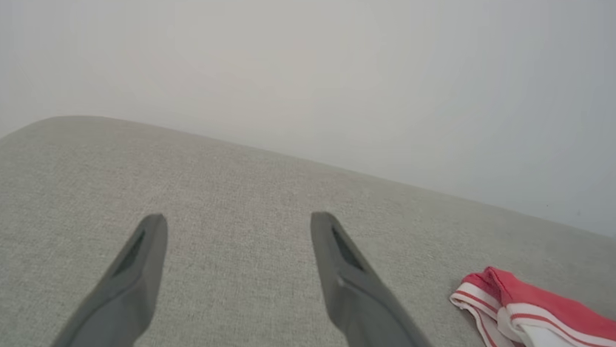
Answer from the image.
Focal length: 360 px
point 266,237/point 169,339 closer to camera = point 169,339
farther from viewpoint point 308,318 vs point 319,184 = point 319,184
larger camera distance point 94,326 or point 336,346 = point 336,346
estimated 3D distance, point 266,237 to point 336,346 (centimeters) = 9.1
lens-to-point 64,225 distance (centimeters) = 24.2
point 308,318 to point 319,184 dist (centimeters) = 15.5
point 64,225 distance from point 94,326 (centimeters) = 22.7
